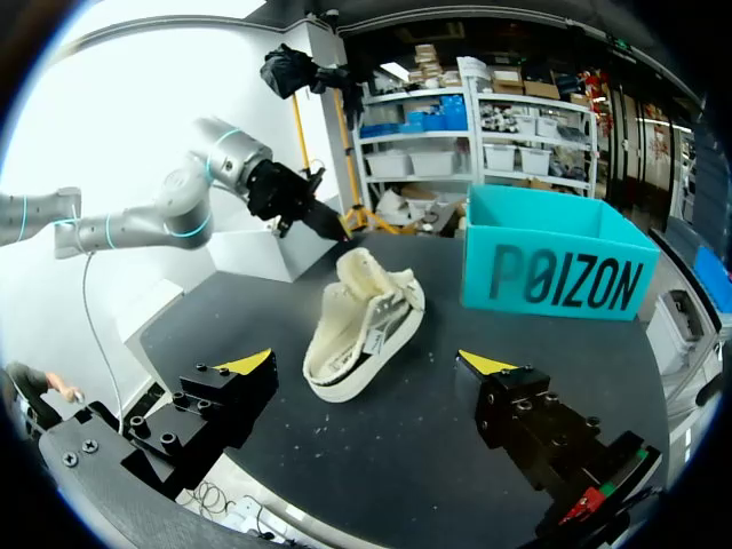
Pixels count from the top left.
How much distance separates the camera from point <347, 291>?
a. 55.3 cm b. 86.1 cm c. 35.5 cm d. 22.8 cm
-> c
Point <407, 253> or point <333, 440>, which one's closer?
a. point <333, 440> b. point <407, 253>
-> a
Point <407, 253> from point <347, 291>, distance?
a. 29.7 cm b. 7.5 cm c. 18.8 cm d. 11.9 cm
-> a
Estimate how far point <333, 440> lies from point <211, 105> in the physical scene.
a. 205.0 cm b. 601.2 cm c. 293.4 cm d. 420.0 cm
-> a
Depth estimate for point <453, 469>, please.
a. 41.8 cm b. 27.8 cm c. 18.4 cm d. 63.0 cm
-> c
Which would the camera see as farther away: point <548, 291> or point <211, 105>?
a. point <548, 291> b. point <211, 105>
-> b
